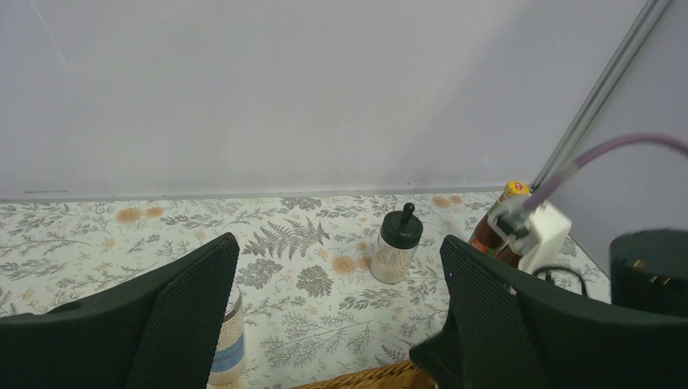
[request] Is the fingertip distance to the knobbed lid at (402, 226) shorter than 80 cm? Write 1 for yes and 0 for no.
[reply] 1
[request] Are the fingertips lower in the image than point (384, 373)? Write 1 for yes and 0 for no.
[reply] 0
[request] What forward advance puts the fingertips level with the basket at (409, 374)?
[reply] about 2 cm
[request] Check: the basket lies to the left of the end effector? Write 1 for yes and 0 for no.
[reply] 0
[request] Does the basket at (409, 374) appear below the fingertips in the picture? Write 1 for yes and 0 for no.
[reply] 1
